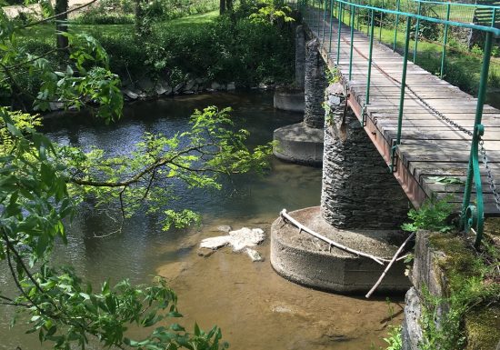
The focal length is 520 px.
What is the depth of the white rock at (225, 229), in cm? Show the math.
Endpoints: (216, 227), (232, 229)
True size ≈ 37.5 cm
Apparent size = √((232 − 216)² + (229 − 227)²) = 16 px
Distance = focal length × true size / apparent size = 520 × 37.5 / 16 = 1218.8 cm
